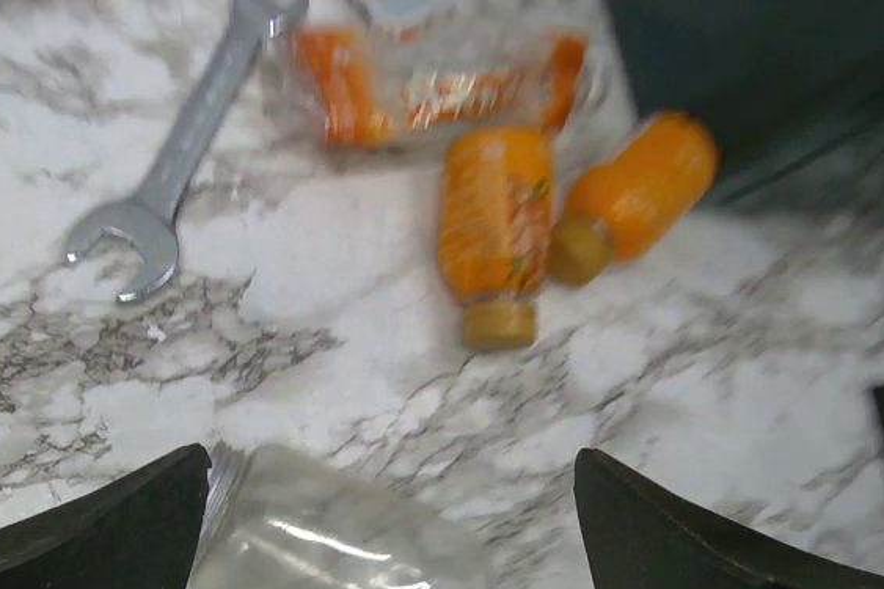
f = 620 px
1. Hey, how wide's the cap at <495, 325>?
roughly 3.7 cm
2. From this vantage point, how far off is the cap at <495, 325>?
Roughly 32.0 cm.
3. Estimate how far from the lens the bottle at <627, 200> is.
The depth is 35.7 cm.
